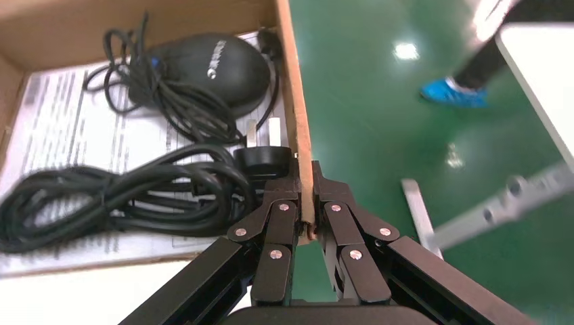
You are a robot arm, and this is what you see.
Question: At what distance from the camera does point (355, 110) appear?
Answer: 127.6 centimetres.

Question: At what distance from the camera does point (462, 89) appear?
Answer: 130.9 centimetres.

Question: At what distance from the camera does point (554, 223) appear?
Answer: 109.3 centimetres.

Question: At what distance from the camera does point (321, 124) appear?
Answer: 123.5 centimetres.

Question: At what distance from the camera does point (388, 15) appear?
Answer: 154.3 centimetres.

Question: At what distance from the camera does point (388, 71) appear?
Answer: 138.1 centimetres.

